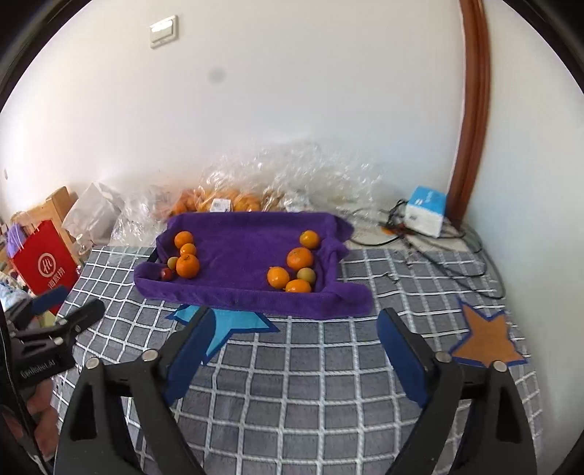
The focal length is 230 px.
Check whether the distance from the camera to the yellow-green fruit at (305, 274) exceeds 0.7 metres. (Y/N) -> N
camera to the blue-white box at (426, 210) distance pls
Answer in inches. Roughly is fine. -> 17 inches
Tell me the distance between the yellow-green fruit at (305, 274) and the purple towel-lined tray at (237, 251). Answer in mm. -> 146 millimetres
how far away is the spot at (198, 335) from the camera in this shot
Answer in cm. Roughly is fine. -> 9 centimetres
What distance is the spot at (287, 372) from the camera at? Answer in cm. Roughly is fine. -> 24 centimetres
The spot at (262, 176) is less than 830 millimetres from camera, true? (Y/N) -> Y
